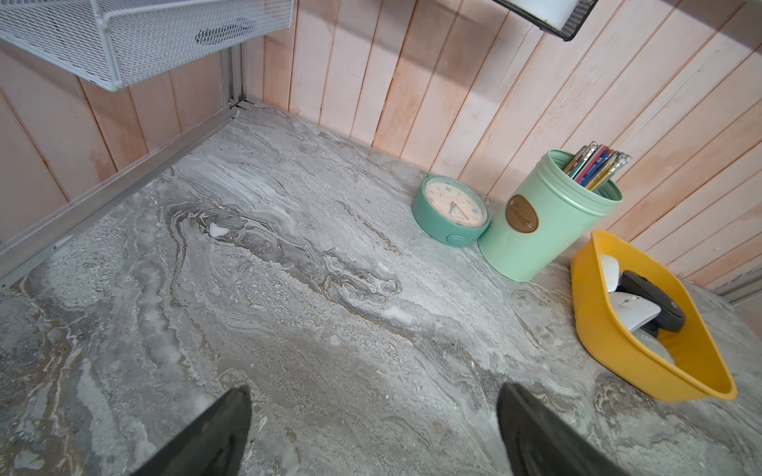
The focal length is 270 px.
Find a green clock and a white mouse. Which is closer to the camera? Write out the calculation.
Green clock: at (451, 215), depth ≈ 40.1 cm
White mouse: at (636, 309), depth ≈ 35.8 cm
Compare the depths: 35.8 < 40.1
Closer: white mouse
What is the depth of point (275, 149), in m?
0.43
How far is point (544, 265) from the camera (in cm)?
38.9
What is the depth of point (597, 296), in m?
0.36
